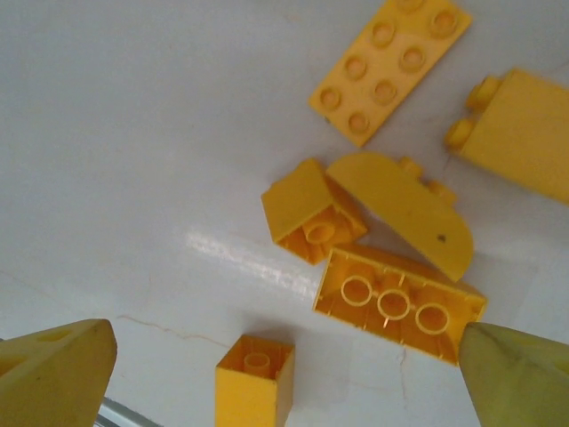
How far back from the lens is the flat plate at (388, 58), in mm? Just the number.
141
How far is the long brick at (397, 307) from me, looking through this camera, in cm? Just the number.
14.8
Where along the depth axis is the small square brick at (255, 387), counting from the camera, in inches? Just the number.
6.4
